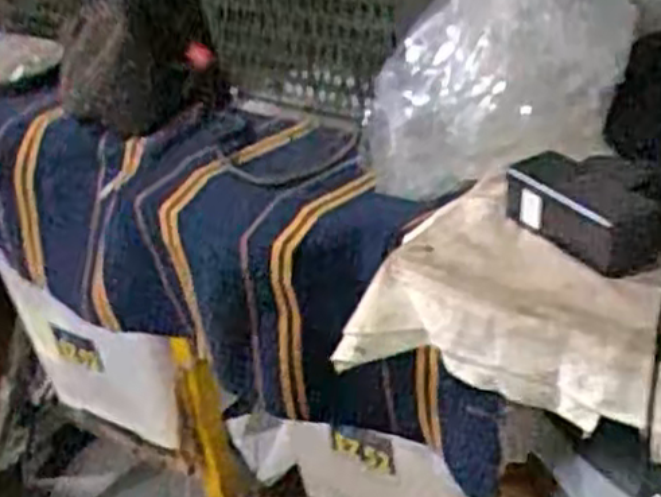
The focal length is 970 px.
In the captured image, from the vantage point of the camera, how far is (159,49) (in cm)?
122.3

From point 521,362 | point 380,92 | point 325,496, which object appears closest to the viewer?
point 521,362

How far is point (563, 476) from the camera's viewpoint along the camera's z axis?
1219mm

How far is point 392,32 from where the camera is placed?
37.23 inches

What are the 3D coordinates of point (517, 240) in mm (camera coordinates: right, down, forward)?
(154, -6, 791)

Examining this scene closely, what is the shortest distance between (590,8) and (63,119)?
0.631 m

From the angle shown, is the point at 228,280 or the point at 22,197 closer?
the point at 228,280

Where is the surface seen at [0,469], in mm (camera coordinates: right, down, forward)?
(-624, 419, 1836)

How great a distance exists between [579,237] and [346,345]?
217mm

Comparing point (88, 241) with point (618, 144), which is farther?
point (88, 241)

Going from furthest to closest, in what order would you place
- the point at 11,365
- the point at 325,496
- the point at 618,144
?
the point at 11,365
the point at 325,496
the point at 618,144

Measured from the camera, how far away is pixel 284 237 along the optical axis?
2.969 feet

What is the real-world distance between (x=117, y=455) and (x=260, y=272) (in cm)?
89.4

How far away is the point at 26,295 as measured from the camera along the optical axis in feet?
5.061

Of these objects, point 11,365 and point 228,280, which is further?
point 11,365

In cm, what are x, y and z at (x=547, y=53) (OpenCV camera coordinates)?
(18.0, -16.2, 80.8)

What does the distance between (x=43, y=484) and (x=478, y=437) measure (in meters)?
1.215

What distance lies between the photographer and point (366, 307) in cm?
81.3

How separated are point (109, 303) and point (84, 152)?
178 mm

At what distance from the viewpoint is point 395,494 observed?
1313 mm

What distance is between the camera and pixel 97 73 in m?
1.284

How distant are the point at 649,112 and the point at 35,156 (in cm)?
72.3

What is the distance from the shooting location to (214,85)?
1189 mm
